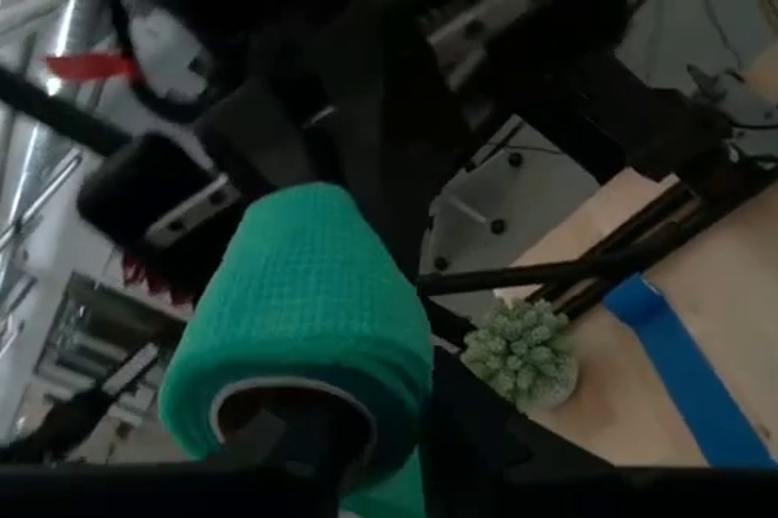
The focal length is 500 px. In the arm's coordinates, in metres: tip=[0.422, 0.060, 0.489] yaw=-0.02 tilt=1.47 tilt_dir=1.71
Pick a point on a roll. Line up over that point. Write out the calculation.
Roll: pixel (298, 322)
Spot straight below the gripper: (382, 364)
Gap right in the picture ≈ 0.009 m (measured parallel to the ground, though from here the point appears left of the landing spot)
Gap up in the picture ≈ -0.015 m (measured parallel to the ground, though from here the point appears above the landing spot)
Picture right, in the arm's axes = (cos(yaw), sin(yaw)) = (cos(-0.02), sin(-0.02)) = (1.000, -0.020)
Picture up, in the arm's axes = (-sin(yaw), cos(yaw)) = (0.020, 1.000)
Move = gap right × picture right + gap up × picture up = 0.009 × (1.000, -0.020) + (-0.015) × (0.020, 1.000) = (0.009, -0.015) m
New position = tip + move = (0.422, 0.060) + (0.009, -0.015) = (0.431, 0.045) m
Distance to move = √(0.009² + (-0.015)²) = 0.017 m
Lined up before moving (within 0.02 m)? 0.017 < 0.02, so yes
